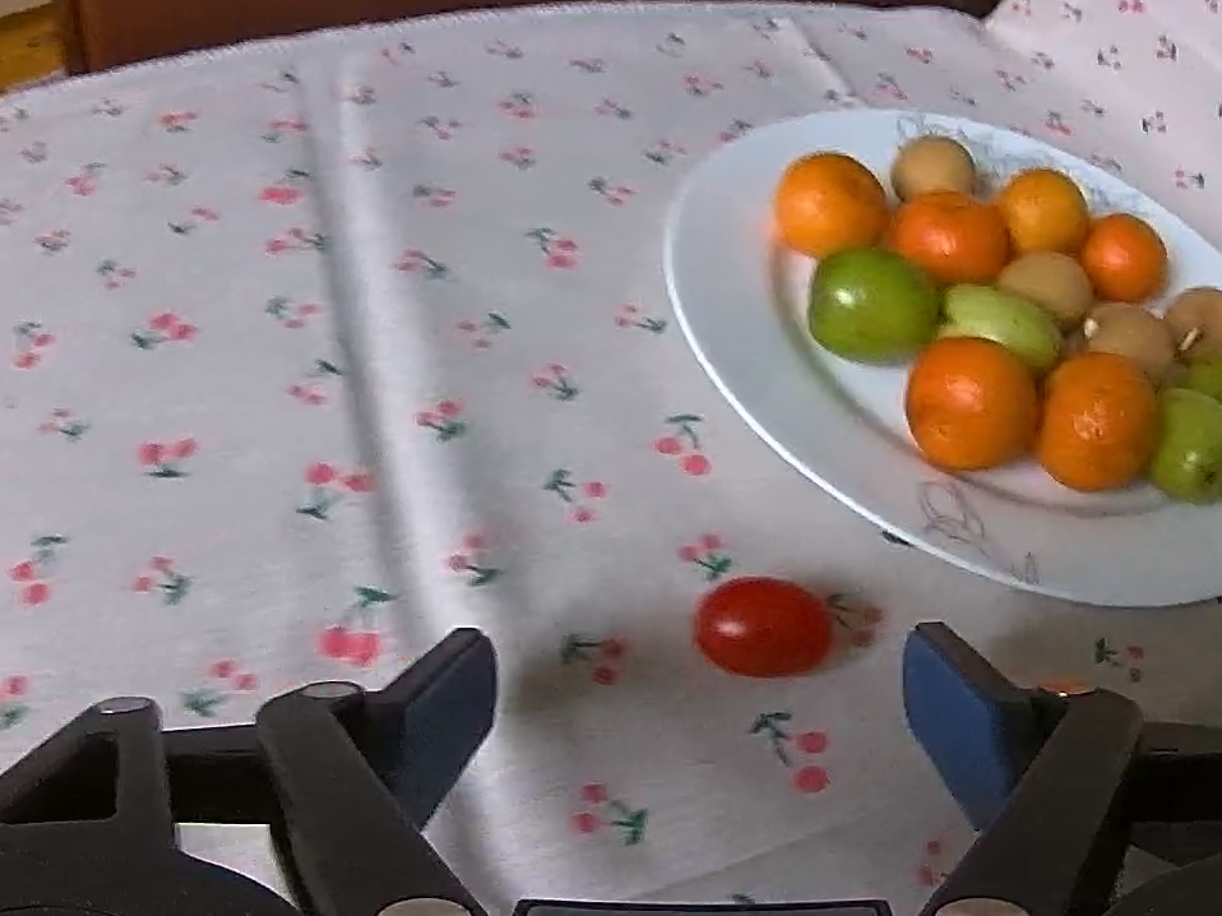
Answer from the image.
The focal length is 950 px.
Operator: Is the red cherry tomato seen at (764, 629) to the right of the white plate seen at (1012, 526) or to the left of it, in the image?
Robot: Left
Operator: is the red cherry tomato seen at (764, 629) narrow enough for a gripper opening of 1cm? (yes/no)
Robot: No
